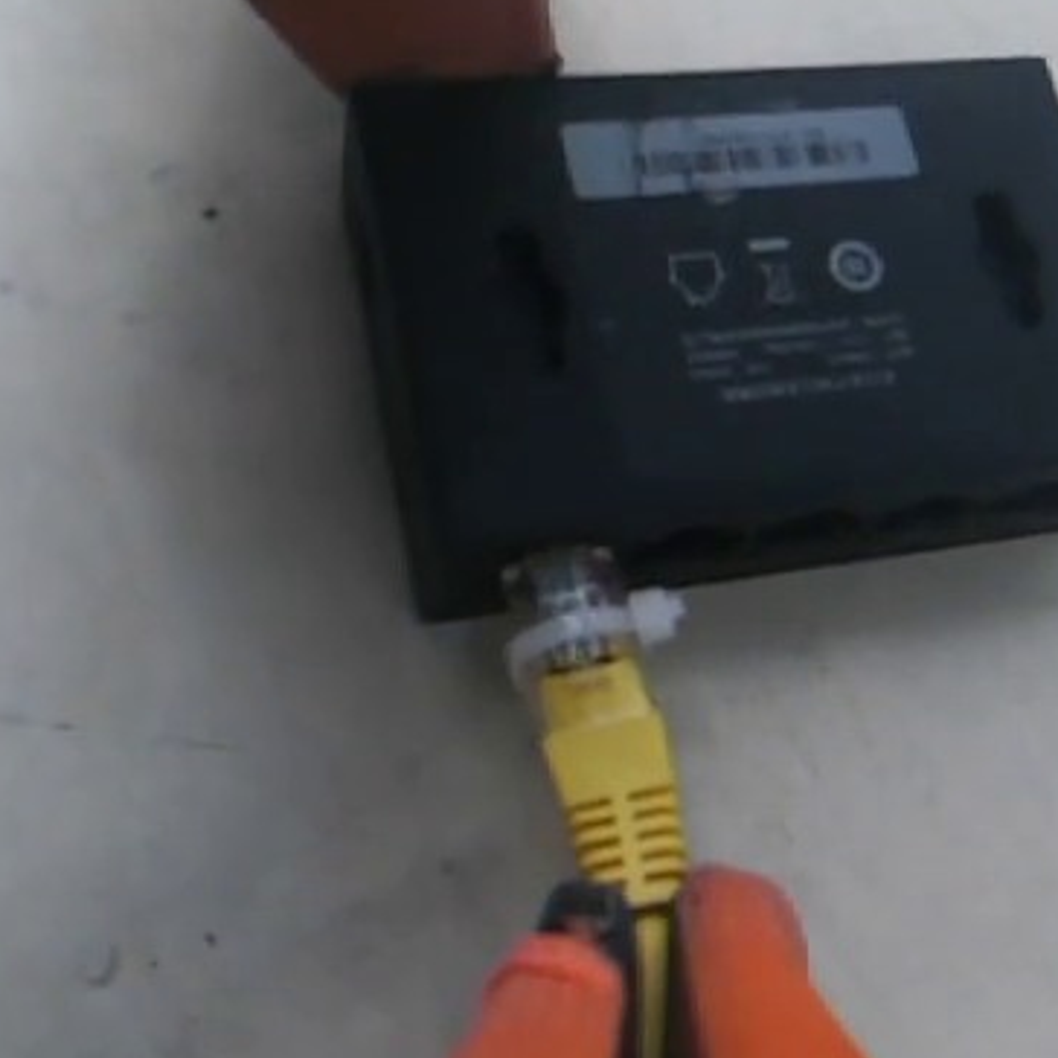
In this image, the depth of the white label at x=672, y=155 is roughly 15.5 centimetres.
From the viewpoint of this photo, the black network box is 14.9 centimetres away.
At its longest, the white label at x=672, y=155 measures roughly 4.0 centimetres.
